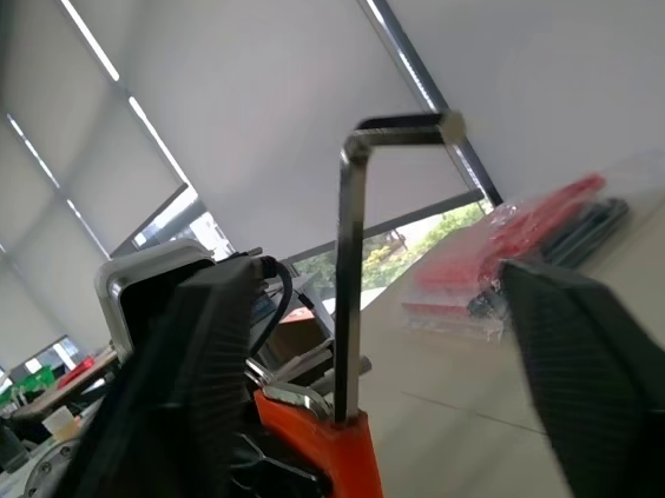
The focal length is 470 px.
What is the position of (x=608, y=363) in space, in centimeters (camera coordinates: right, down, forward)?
(4.0, 1.6, 6.8)

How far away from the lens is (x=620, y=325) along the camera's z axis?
0.071 meters

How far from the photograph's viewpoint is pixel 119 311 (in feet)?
0.568

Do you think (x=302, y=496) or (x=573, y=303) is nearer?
(x=573, y=303)

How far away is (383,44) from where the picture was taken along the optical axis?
917 millimetres

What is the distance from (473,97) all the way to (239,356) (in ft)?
2.876

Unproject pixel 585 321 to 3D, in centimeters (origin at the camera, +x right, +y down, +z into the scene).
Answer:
(3.9, 1.1, 7.3)

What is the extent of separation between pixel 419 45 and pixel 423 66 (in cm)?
4.0

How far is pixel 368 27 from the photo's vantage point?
91.3 cm

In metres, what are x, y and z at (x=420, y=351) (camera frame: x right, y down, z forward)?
(0.106, 0.123, 0.567)

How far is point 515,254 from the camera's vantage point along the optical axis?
20.13 inches

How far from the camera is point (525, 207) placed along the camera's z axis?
596mm

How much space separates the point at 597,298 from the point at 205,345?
0.063m

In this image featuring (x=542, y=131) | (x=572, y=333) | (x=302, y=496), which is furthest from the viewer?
(x=542, y=131)

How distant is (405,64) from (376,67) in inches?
2.96

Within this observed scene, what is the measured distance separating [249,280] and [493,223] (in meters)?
0.575

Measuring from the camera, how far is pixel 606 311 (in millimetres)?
74

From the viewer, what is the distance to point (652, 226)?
1.654 feet

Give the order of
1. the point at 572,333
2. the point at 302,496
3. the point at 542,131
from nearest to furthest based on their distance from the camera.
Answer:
the point at 572,333
the point at 302,496
the point at 542,131

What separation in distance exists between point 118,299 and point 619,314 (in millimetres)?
159

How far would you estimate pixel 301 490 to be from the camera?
0.117 meters

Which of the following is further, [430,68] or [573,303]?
[430,68]

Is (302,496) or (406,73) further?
(406,73)
